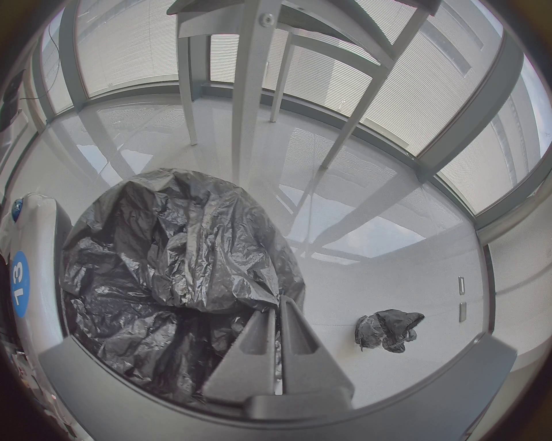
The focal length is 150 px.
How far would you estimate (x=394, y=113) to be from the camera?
57.6cm

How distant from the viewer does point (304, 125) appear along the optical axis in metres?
0.65

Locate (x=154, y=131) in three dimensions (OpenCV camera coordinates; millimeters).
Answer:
(-499, -367, 445)

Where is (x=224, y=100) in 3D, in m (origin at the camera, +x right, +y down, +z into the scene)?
(-0.270, -0.629, 0.621)

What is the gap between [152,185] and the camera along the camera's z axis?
3.64 inches

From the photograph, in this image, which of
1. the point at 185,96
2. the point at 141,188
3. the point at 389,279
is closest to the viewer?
the point at 141,188

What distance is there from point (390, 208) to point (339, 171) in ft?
0.89

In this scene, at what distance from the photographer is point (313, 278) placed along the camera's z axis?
1.147ft

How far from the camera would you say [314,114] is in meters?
0.67

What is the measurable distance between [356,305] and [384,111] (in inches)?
37.75

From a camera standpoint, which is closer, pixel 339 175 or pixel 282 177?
pixel 282 177

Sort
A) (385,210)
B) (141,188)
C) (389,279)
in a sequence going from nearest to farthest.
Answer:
(141,188), (389,279), (385,210)

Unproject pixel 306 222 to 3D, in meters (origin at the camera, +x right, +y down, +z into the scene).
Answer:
(0.085, 0.005, 0.415)

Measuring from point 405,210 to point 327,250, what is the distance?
1.641ft

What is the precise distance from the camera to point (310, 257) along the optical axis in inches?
14.66

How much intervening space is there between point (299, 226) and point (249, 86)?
0.34 m

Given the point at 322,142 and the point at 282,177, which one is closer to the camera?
the point at 282,177

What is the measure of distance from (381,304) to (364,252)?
16.7cm

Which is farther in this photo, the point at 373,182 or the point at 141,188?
the point at 373,182

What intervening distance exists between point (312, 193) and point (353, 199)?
166 mm

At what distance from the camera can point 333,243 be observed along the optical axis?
0.40 m

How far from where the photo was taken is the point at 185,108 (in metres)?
0.33

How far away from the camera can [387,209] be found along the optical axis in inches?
20.35
